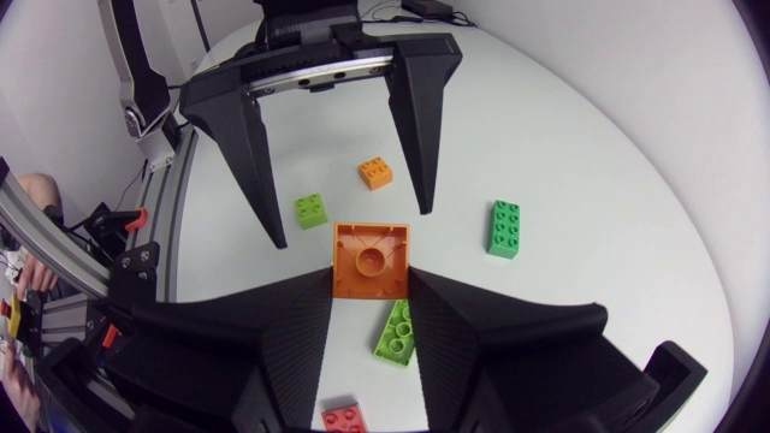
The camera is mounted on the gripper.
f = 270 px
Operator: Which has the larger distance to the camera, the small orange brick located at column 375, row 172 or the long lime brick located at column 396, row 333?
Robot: small orange brick
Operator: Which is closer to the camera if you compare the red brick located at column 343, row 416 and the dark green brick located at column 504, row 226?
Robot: red brick
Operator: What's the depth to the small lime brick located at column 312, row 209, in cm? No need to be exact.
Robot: 30
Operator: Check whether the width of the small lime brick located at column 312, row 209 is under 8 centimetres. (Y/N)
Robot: Y.
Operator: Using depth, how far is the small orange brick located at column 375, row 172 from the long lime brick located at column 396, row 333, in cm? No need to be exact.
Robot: 19
